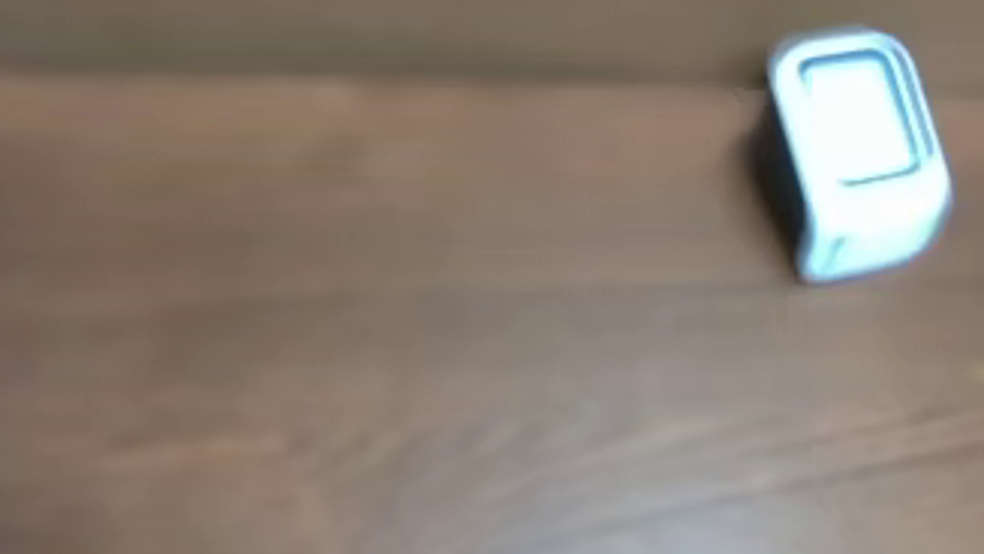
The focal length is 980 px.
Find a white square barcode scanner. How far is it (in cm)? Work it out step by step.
Pixel: (844, 82)
Opposite edges: (843, 28), (880, 269)
Apparent size = √((880 - 843)² + (269 - 28)²) = 244 px
Physical size ≈ 14.8 cm
Distance from the camera = focal length · physical size / apparent size = 980 · 14.8 / 244 = 59.4 cm
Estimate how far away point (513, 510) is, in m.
0.52
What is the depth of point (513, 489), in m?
0.52
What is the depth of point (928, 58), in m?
0.69
